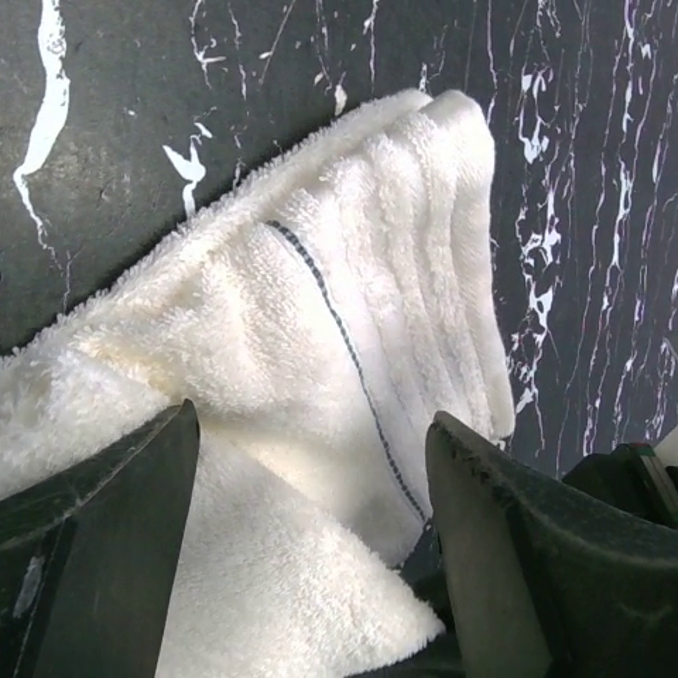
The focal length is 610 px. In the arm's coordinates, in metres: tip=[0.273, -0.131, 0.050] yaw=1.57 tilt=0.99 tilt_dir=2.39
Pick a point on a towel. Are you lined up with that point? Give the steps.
Towel: pixel (349, 325)
Going straight down, the gripper lands at: (254, 404)
Offset right in the image ≈ 0.038 m
Offset up in the image ≈ 0.016 m
Image right, in the arm's axes = (cos(yaw), sin(yaw)) = (cos(1.57), sin(1.57)) = (0.001, 1.000)
Image up, in the arm's axes = (-sin(yaw), cos(yaw)) = (-1.000, 0.001)
Move = offset right × image right + offset up × image up = 0.038 × (0.001, 1.000) + 0.016 × (-1.000, 0.001) = (-0.016, 0.038) m
Goal = tip + move = (0.273, -0.131) + (-0.016, 0.038) = (0.257, -0.093) m
Distance to move = √((-0.016)² + 0.038²) = 0.041 m
Lined up (within 0.02 m)? 0.041 ≥ 0.02, so no
